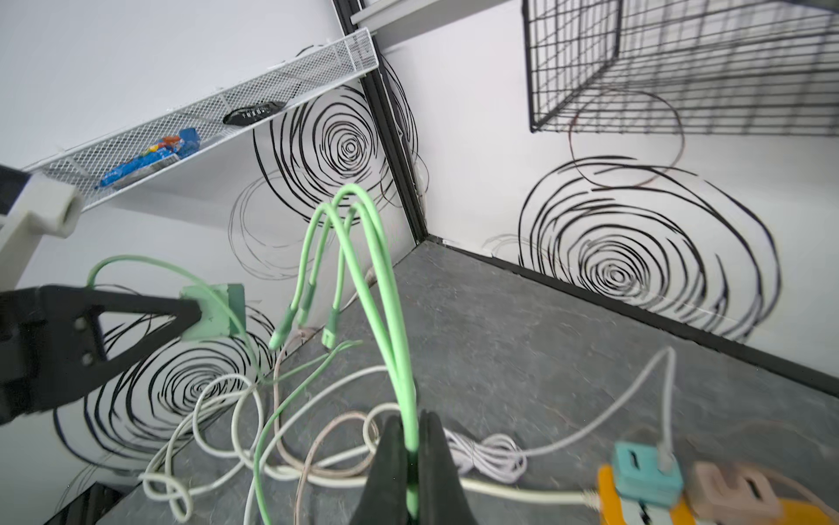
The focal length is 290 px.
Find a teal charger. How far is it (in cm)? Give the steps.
Location: (642, 484)
Opposite edges: (641, 501), (652, 447)
Size in the image = √((652 - 641)² + (501 - 447)²) = 55 px
Physical size ≈ 4.3 cm
Depth = focal length × physical size / size in the image = 290 × 4.3 / 55 = 22.7 cm
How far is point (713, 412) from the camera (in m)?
0.31
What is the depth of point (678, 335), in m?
0.38
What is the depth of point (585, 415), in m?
0.34
